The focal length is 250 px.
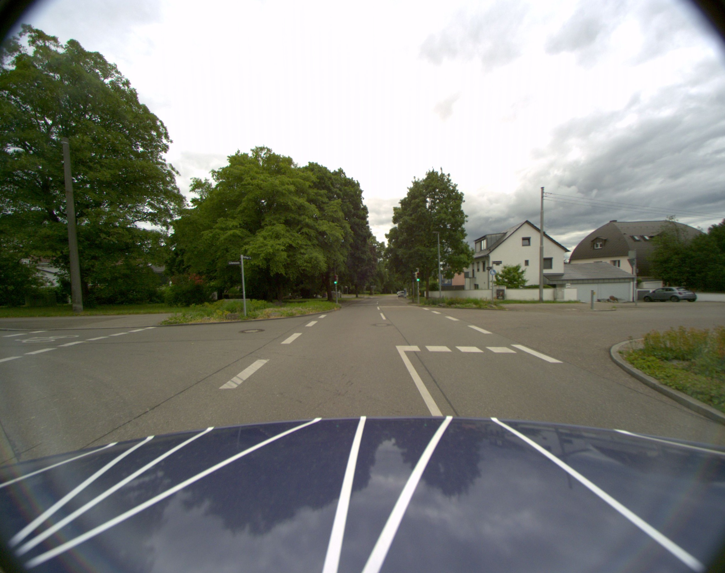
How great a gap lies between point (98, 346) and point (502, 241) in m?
33.6

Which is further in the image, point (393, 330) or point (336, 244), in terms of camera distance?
point (336, 244)

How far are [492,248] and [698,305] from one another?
16.7 m

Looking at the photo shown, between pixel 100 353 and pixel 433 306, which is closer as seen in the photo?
pixel 100 353

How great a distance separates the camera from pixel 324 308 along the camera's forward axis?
16058 millimetres

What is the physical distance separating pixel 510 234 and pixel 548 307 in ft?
47.0

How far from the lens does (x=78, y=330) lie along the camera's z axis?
9850mm

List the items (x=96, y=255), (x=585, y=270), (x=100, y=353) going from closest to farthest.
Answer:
(x=100, y=353) < (x=96, y=255) < (x=585, y=270)

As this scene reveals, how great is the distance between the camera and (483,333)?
8888 millimetres

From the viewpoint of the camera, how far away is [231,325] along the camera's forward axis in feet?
36.1

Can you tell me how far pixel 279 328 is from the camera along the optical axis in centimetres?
1031

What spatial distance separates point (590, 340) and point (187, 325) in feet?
48.0

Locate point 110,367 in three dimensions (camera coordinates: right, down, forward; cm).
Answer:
(-563, 173, 566)

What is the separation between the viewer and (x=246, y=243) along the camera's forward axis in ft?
64.1

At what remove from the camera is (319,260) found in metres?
19.3

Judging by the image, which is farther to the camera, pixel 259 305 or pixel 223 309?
pixel 259 305

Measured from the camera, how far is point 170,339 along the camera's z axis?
331 inches

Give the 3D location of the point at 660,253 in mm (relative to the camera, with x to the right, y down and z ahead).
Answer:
(35644, -4357, 30604)

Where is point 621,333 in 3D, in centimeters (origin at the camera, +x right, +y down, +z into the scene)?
(911, 157, 900)

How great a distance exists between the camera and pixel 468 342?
7576mm

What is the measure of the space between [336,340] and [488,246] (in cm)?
3052

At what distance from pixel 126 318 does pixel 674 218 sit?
172ft

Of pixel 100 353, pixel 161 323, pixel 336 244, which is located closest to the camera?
pixel 100 353
